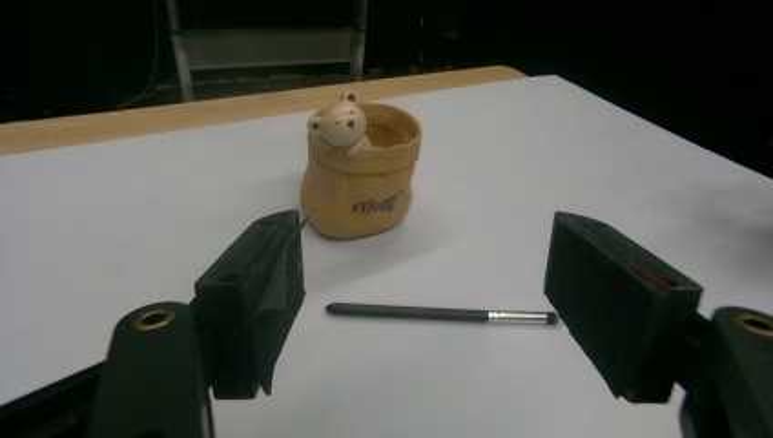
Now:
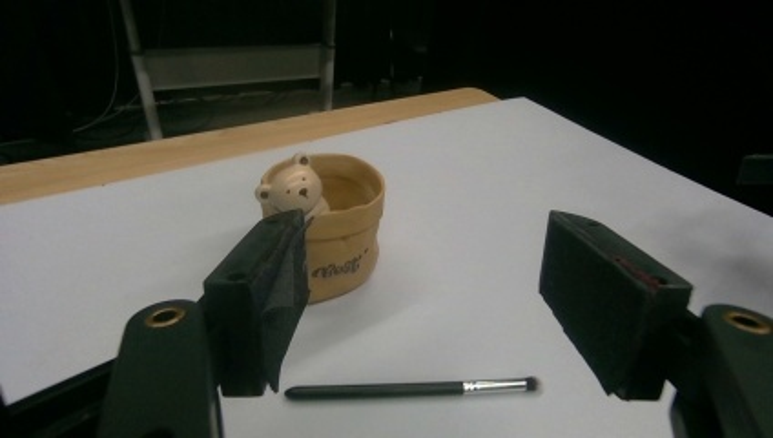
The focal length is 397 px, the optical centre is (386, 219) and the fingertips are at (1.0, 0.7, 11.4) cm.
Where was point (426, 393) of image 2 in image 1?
[453, 318]
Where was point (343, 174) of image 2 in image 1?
[382, 122]
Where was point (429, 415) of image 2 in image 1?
[455, 336]
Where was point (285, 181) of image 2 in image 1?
[334, 114]
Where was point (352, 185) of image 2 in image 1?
[390, 132]
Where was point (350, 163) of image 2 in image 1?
[389, 112]
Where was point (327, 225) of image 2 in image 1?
[368, 160]
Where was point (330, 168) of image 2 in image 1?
[371, 117]
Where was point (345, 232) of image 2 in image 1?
[385, 169]
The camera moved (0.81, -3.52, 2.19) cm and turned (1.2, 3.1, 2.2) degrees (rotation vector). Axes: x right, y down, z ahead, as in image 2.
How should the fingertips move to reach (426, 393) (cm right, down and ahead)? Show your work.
In image 1: (453, 318)
Lens distortion: small
Without the rotation = (453, 318) rotated by (-1.2, -3.1, -2.2) degrees = (435, 324)
Disparity in y = 324 - 393 = -69 px
Pixels from centre = 324 - 219 = 105 px
Depth = (focal length × move down - pixels from centre × move ahead) / disparity = (397 × (-3.52) - 105 × 2.19) / (-69) = (-1397.44 - 229.95) / (-69) = -1627.39 / (-69) = 23.6 cm
Right of the camera = (x - centre x) × depth / focal length = (426 - 386) × 23.6 / 397 = 2.4 cm
Down from the camera = (y - centre y) × depth / focal length = (393 - 219) × 23.6 / 397 = 10.3 cm
From the fingertips = (right, down, depth) - fingertips = (2.4, 10.3, 23.6) - (1.0, 0.7, 11.4) = (1.4, 9.6, 12.2) cm
Is that point where the fingertips would close? no
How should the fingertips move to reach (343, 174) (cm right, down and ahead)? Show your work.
In image 1: (382, 122)
Lens distortion: small
Without the rotation = (382, 122) rotated by (-1.2, -3.1, -2.2) degrees = (357, 131)
Disparity in y = 131 - 174 = -43 px
Pixels from centre = 131 - 219 = -88 px
Depth = (focal length × move down - pixels from centre × move ahead) / disparity = (397 × (-3.52) - (-88) × 2.19) / (-43) = (-1397.44 - (-192.72)) / (-43) = -1204.72 / (-43) = 28.0 cm
Right of the camera = (x - centre x) × depth / focal length = (343 - 386) × 28.0 / 397 = -3.0 cm
Down from the camera = (y - centre y) × depth / focal length = (174 - 219) × 28.0 / 397 = -3.2 cm
From the fingertips = (right, down, depth) - fingertips = (-3.0, -3.2, 28.0) - (1.0, 0.7, 11.4) = (-4.0, -3.9, 16.6) cm
Is that point where the fingertips would close? no
